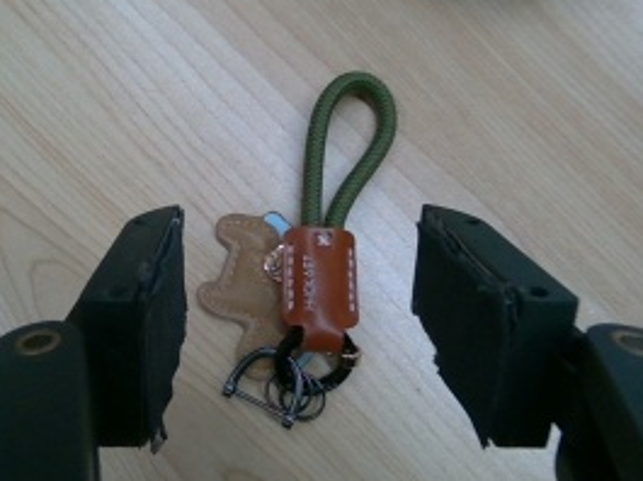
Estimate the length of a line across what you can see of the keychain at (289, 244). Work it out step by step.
Actual size ≈ 4.9 cm
Opposite edges: (218, 233), (355, 254)
Size in pixels = √((355 - 218)² + (254 - 233)²) = 139 px
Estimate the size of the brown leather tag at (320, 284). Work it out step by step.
Actual size ≈ 3.9 cm
Opposite edges: (320, 229), (320, 351)
Size in pixels = 351 - 229 = 122 px
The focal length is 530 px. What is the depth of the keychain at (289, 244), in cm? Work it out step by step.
Distance = focal length × actual size / size in pixels = 530 × 4.9 / 139 = 18.7 cm
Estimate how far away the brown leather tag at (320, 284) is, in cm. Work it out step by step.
Distance = focal length × actual size / size in pixels = 530 × 3.9 / 122 = 16.9 cm
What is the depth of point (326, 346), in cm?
16.7
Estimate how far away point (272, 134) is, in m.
0.20
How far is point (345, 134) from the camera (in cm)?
20.1
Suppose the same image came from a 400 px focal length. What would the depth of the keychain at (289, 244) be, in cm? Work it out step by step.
Distance = focal length × actual size / size in pixels = 400 × 4.9 / 139 = 14.1 cm
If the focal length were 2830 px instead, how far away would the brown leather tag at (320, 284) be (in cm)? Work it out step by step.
Distance = focal length × actual size / size in pixels = 2830 × 3.9 / 122 = 90.5 cm
